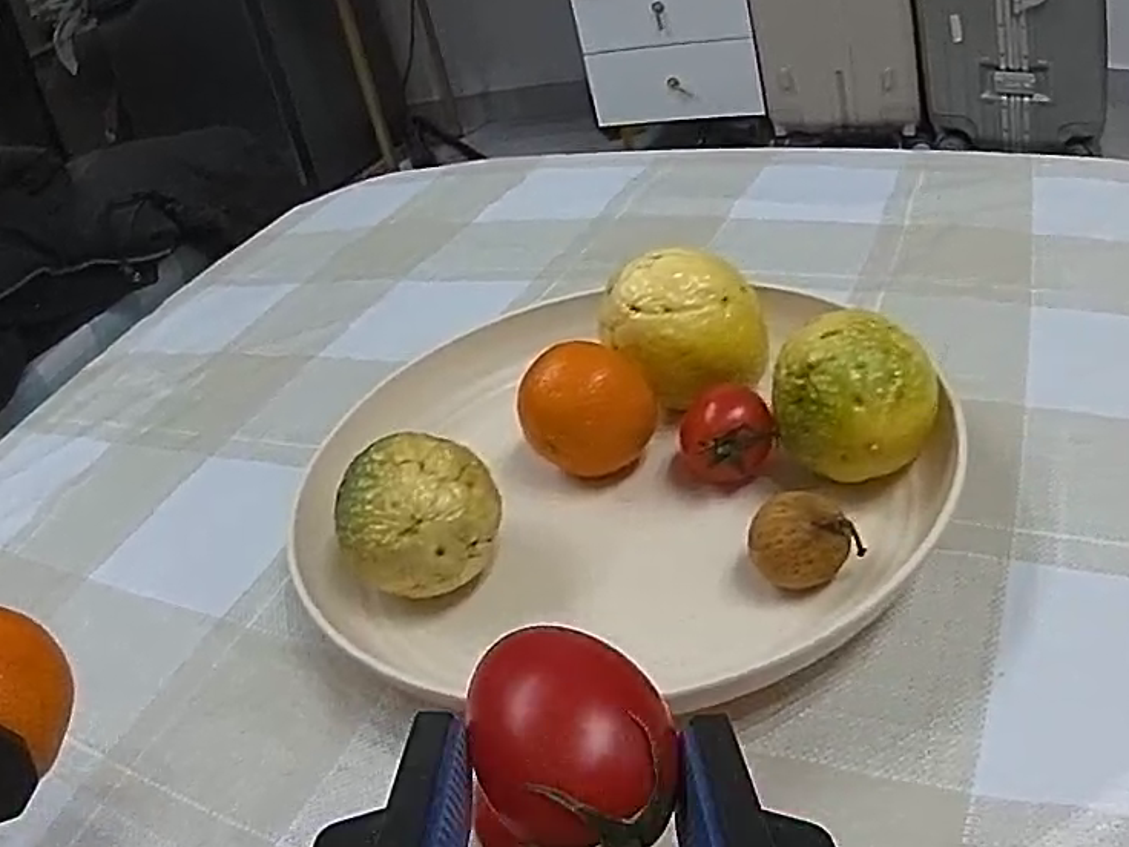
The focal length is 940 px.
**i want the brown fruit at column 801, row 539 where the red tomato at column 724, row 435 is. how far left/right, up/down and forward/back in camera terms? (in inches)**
Left 0.5 inches / up 1.1 inches / forward 1.3 inches

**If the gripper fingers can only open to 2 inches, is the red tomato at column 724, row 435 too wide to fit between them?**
No

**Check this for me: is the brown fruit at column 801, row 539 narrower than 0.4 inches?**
No

